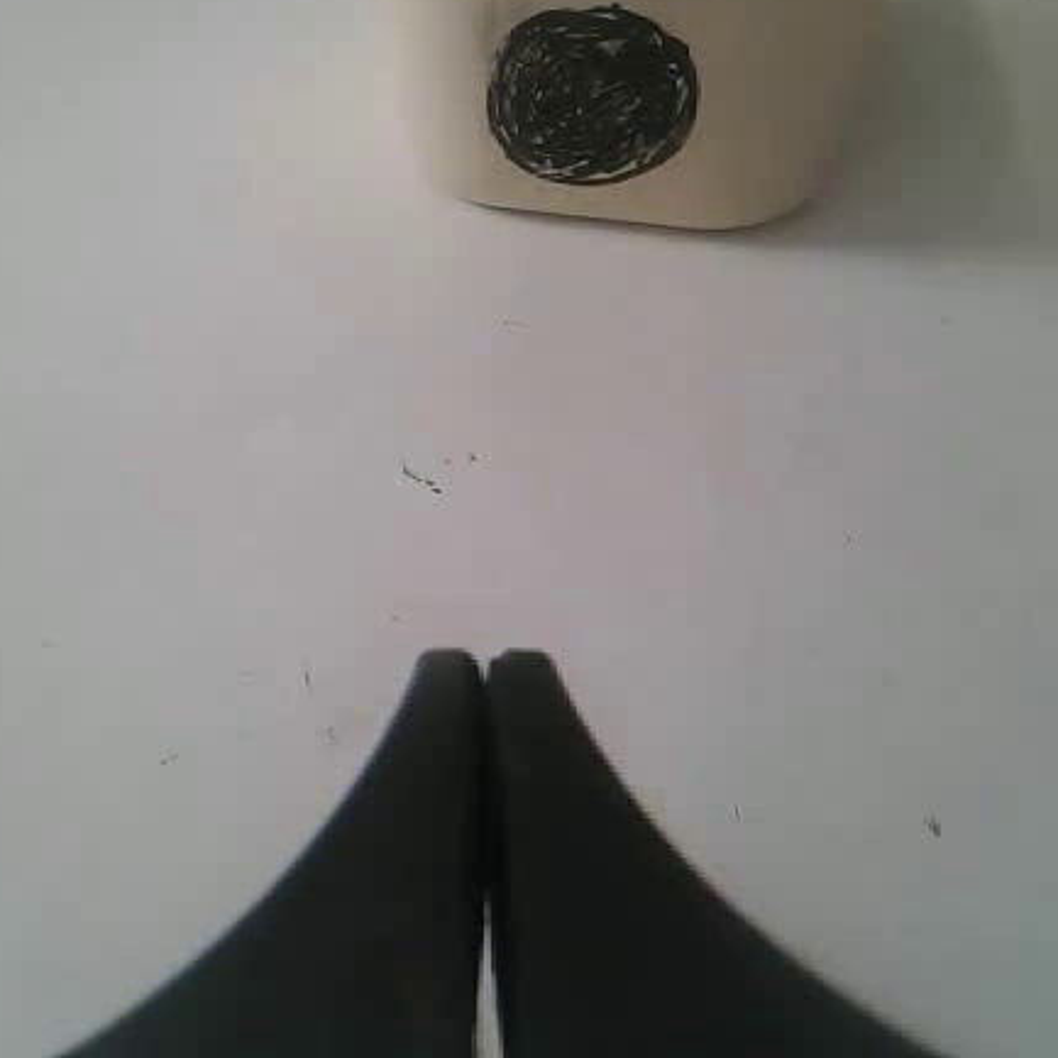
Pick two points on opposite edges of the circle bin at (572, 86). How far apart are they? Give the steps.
Actual size ≈ 14.9 cm
Opposite edges: (397, 57), (861, 57)
Apparent size = 861 − 397 = 464 px
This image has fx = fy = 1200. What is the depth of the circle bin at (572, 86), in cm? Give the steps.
Distance = focal length × actual size / apparent size = 1200 × 14.9 / 464 = 38.5 cm
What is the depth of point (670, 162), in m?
0.396
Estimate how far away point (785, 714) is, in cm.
27.7
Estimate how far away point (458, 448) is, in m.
0.342
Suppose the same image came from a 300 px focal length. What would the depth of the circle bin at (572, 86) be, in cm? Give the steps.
Distance = focal length × actual size / apparent size = 300 × 14.9 / 464 = 9.6 cm
